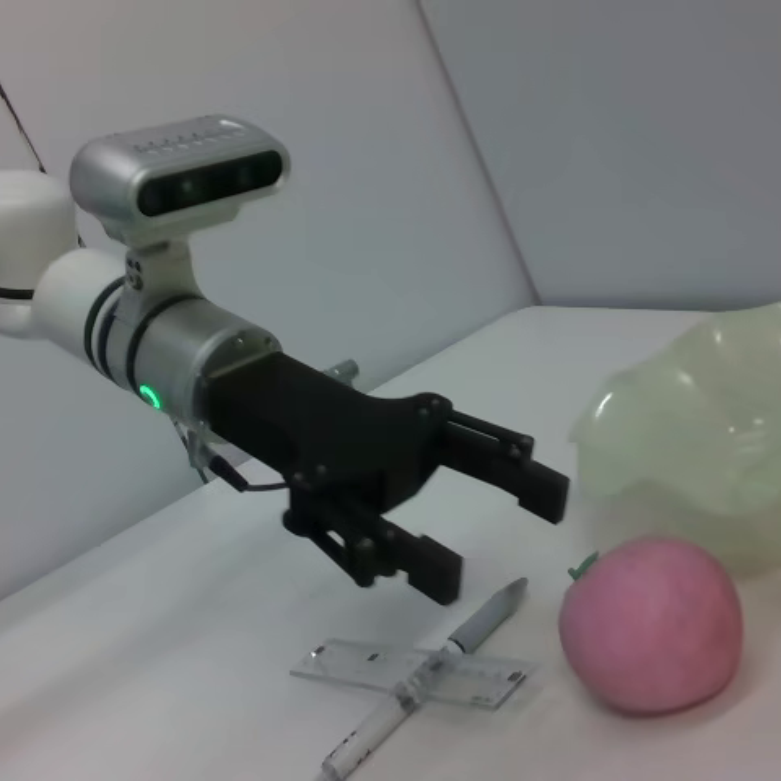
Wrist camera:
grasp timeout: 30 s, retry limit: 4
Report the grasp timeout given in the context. 30 s
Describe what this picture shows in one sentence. A robot arm with a black gripper and a mounted camera reaches over a white surface holding a pink round fruit, a pale green wavy bowl, a pen and a clear ruler.
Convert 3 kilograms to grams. 3000 grams
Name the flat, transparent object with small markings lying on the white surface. A clear ruler
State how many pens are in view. One
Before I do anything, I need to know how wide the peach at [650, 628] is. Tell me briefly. I'd say 7 cm.
